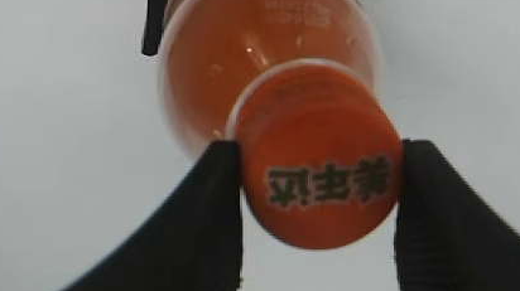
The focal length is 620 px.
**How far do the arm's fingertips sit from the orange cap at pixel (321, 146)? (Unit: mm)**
about 18 mm

